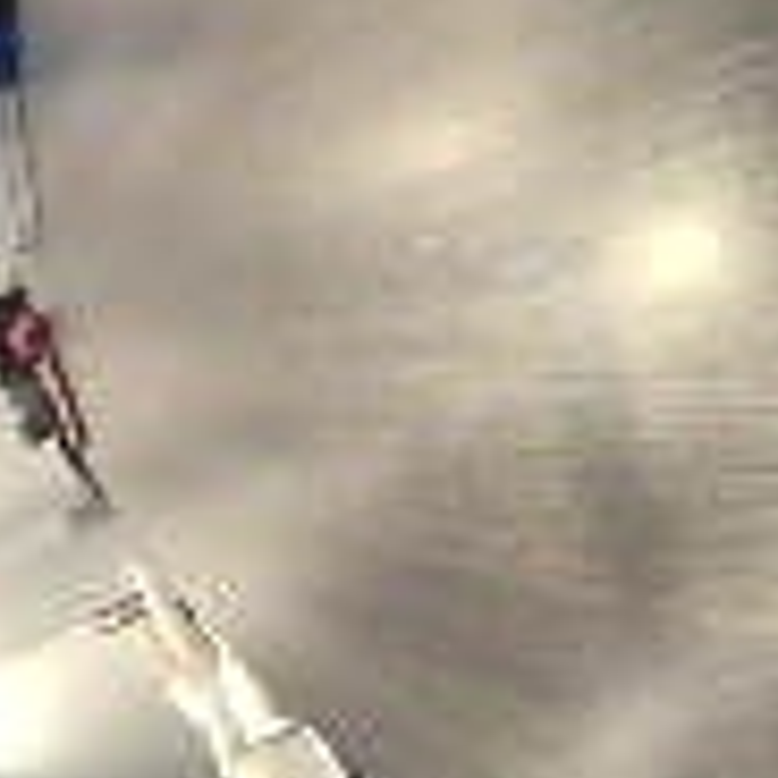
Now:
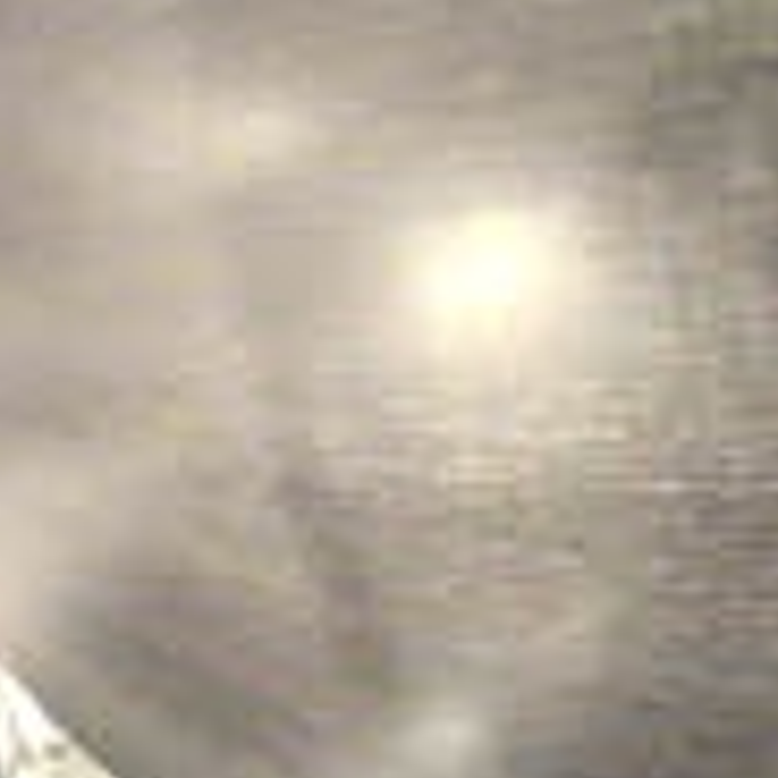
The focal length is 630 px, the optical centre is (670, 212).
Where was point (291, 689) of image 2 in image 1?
[560, 561]
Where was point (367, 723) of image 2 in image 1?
[659, 585]
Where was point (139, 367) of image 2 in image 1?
[390, 184]
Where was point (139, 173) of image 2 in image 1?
out of view
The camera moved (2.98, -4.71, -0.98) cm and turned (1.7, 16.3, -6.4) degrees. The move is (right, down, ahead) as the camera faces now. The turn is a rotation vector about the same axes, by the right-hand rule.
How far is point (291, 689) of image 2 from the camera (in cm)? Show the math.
In image 1: (560, 561)
Lens distortion: too large to triangulate
Estimated depth ≈ 12.0 cm
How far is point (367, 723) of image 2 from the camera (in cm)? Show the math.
In image 1: (659, 585)
Lens distortion: too large to triangulate
Estimated depth ≈ 11.4 cm
